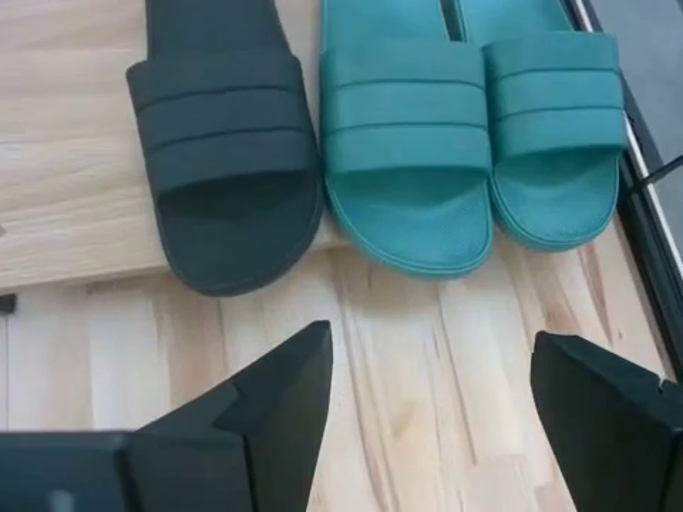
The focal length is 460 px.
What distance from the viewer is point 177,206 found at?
25.9 centimetres

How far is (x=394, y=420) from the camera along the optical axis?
304 mm

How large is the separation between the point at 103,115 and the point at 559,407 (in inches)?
12.05

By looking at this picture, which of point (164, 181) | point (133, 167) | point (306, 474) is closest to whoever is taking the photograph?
point (306, 474)

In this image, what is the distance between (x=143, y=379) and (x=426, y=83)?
24.6cm

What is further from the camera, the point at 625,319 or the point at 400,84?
the point at 625,319

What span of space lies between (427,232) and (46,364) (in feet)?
0.80

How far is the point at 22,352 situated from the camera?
296 mm

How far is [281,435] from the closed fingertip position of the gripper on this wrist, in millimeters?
48

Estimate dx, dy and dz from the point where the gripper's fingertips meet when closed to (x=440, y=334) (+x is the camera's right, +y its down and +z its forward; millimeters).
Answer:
(49, 37, 216)

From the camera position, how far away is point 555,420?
0.09m

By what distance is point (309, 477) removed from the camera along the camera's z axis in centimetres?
8.8

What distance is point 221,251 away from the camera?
25.6 centimetres

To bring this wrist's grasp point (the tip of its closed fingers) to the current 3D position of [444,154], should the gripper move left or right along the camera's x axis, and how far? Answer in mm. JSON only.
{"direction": "right", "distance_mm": 37}

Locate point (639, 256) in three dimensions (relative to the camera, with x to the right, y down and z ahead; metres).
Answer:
(0.241, 0.000, 0.351)

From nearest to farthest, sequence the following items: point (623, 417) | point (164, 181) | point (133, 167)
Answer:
point (623, 417)
point (164, 181)
point (133, 167)

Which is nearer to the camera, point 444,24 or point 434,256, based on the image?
point 434,256

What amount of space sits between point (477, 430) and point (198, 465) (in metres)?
0.30

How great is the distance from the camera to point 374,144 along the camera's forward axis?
25.6cm

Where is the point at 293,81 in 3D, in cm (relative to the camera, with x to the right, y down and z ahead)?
(-2.6, -9.7, 26.1)

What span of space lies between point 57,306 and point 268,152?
172 mm

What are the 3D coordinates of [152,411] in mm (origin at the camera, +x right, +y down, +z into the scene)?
(-114, 95, 292)

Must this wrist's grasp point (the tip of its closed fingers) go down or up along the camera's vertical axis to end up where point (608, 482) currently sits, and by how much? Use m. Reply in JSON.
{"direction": "down", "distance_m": 0.018}

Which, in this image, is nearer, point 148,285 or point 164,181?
point 164,181

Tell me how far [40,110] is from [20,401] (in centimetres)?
17.3

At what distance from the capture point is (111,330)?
0.30 m

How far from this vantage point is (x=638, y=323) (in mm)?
340
